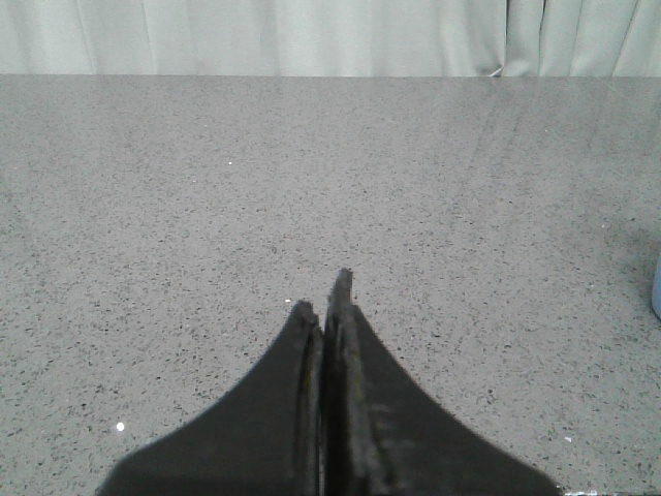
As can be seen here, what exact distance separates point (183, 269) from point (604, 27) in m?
0.710

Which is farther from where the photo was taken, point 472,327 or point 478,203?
point 478,203

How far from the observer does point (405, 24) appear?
2.435 ft

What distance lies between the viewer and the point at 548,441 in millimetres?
283

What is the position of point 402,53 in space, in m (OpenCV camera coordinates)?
(0.107, -0.259, 0.767)

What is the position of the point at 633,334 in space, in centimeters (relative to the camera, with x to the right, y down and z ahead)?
(20.7, 7.5, 35.0)

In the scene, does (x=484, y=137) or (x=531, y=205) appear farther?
(x=484, y=137)

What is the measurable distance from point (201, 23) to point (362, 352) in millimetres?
724

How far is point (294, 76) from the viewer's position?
775mm

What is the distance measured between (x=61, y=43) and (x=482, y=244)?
663 millimetres

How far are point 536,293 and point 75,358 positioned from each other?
32.4 centimetres

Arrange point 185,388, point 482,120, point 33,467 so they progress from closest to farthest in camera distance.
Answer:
point 33,467 < point 185,388 < point 482,120

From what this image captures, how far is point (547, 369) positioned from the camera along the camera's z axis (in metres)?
0.324

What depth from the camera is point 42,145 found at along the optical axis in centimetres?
57.0

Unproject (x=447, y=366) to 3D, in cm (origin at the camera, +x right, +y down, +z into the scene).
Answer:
(7.4, 9.0, 32.4)

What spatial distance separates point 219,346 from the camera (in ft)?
1.099

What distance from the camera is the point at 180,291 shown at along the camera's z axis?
37.8 cm

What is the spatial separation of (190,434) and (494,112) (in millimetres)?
672

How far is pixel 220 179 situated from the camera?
0.515 metres

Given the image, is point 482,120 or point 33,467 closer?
point 33,467

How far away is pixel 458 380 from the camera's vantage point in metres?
0.315

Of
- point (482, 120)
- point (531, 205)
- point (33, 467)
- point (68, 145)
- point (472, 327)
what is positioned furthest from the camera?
point (482, 120)

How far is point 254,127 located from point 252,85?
0.144 m
